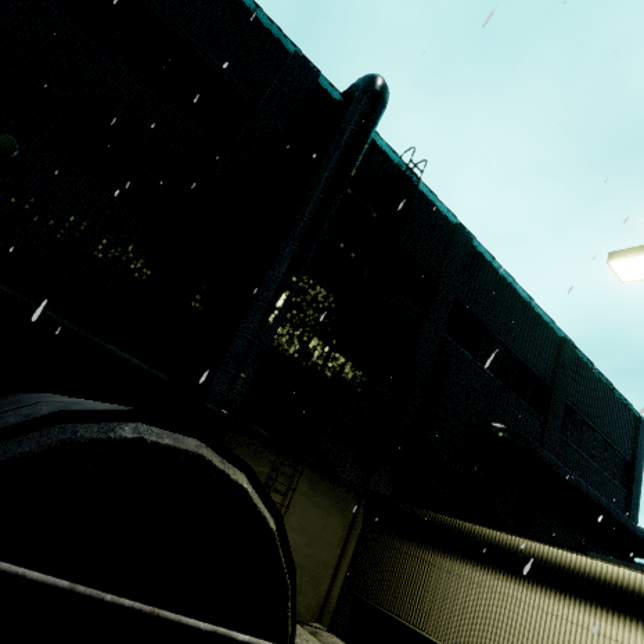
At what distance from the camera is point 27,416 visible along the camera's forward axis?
6.23ft

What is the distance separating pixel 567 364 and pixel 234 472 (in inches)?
826

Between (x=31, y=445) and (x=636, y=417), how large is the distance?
2860 centimetres

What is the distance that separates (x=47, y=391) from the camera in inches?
328

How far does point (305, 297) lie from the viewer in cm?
1230

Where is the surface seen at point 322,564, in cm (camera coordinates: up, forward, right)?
(-637, 1158, -4)

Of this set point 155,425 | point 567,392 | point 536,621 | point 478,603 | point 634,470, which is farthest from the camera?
point 634,470

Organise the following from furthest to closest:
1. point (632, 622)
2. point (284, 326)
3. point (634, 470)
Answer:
point (634, 470) → point (284, 326) → point (632, 622)

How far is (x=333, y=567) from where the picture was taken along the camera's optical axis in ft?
38.6

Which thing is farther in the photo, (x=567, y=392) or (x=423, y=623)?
(x=567, y=392)

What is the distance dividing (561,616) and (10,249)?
38.1 ft

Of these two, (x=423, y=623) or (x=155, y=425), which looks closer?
(x=155, y=425)

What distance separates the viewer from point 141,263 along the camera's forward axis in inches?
383

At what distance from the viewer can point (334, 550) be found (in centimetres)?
1187

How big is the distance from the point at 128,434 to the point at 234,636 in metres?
0.95

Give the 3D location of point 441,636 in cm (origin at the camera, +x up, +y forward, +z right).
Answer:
(-646, 918, 241)

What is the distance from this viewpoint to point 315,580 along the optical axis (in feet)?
37.4

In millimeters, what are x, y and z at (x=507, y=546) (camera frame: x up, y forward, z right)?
(-4596, 9244, 3756)

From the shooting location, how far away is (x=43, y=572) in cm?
459

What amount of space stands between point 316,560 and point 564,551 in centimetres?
588

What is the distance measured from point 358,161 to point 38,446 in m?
11.7

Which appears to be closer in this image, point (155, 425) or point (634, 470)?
point (155, 425)

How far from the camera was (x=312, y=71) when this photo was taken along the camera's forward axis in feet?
43.2
